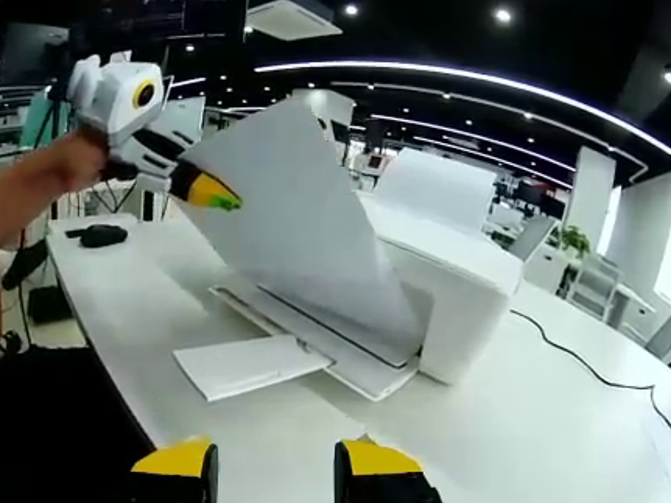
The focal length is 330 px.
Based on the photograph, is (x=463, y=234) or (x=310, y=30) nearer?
(x=463, y=234)

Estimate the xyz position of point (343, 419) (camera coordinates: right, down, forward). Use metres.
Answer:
(0.011, 0.149, 0.266)

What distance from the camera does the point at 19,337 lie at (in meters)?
1.00

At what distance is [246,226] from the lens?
0.32 metres

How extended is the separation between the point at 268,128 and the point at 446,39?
4.09m

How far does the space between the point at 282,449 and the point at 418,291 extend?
7.21 inches

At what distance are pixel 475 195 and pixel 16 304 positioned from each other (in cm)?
227.4

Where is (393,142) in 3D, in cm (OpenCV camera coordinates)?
(100.9, -183.0, 525.6)

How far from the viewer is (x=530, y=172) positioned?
5.23 metres

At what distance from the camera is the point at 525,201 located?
512.2 centimetres

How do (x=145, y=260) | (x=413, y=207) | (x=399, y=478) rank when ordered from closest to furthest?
1. (x=399, y=478)
2. (x=145, y=260)
3. (x=413, y=207)

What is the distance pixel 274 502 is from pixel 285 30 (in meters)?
3.76

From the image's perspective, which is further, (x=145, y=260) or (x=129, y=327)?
(x=145, y=260)

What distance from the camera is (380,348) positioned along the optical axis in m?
0.37

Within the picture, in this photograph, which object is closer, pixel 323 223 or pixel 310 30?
pixel 323 223

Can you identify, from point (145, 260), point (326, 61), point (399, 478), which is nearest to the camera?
point (399, 478)

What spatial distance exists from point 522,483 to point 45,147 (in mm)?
575

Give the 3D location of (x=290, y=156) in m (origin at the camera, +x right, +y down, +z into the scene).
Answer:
(-0.032, -0.072, 0.238)

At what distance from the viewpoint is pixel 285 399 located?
27.3 centimetres

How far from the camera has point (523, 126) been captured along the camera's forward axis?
197.38 inches

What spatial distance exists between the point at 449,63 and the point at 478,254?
4.28 m

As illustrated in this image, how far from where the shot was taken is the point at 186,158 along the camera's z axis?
0.883 ft

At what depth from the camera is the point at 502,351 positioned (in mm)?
472
